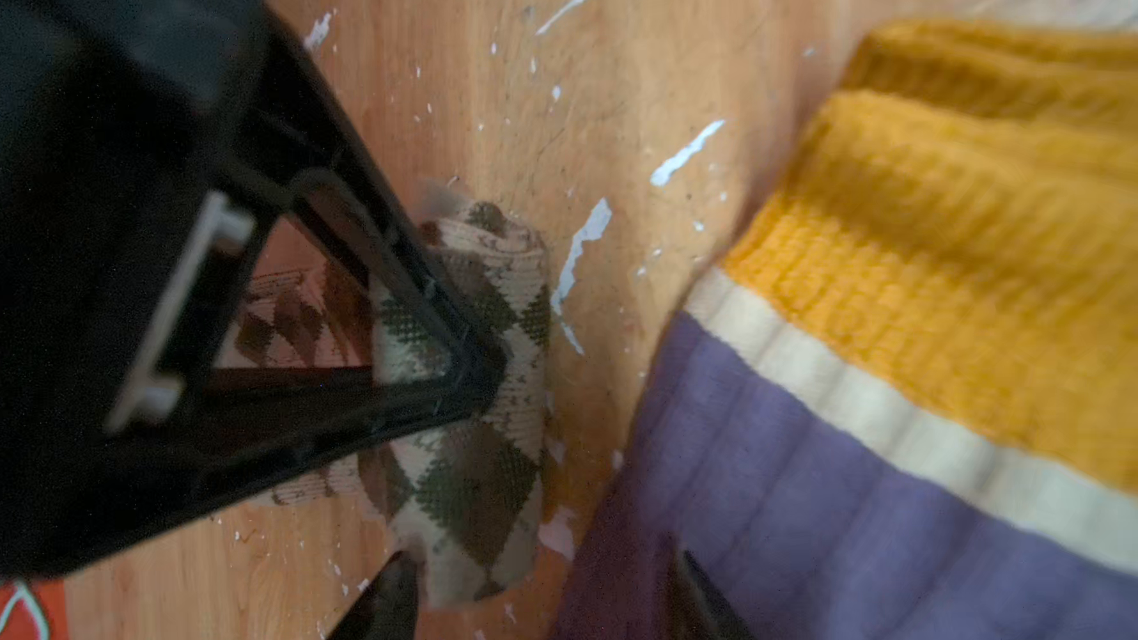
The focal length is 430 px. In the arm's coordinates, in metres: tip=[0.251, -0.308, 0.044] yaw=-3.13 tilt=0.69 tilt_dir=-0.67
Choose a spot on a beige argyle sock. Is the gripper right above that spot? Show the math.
Beige argyle sock: pixel (481, 482)
Spot straight below the gripper: (582, 523)
Error right in the image: about -0.016 m
Error up in the image: about 0.016 m
Image right, in the arm's axes = (cos(yaw), sin(yaw)) = (cos(-3.13), sin(-3.13)) = (-1.000, -0.012)
Image up, in the arm's axes = (-sin(yaw), cos(yaw)) = (0.012, -1.000)
Move = error right * image right + error up * image up = -0.016 * (-1.000, -0.012) + 0.016 * (0.012, -1.000) = (0.016, -0.016) m
Target = tip + move = (0.251, -0.308) + (0.016, -0.016) = (0.267, -0.324) m
Length of the move = sqrt(0.016^2 + (-0.016)^2) = 0.023 m
Lined up (within 0.02 m)? 0.023 >= 0.02, so no
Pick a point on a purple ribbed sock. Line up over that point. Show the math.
Purple ribbed sock: pixel (841, 522)
Spot straight below the gripper: (582, 523)
Error right in the image: about 0.056 m
Error up in the image: about 0.016 m
Image right, in the arm's axes = (cos(yaw), sin(yaw)) = (cos(-3.13), sin(-3.13)) = (-1.000, -0.012)
Image up, in the arm's axes = (-sin(yaw), cos(yaw)) = (0.012, -1.000)
Move = error right * image right + error up * image up = 0.056 * (-1.000, -0.012) + 0.016 * (0.012, -1.000) = (-0.056, -0.017) m
Target = tip + move = (0.251, -0.308) + (-0.056, -0.017) = (0.195, -0.325) m
Length of the move = sqrt((-0.056)^2 + (-0.017)^2) = 0.059 m
Lined up before the move (within 0.02 m)? 0.059 >= 0.02, so no
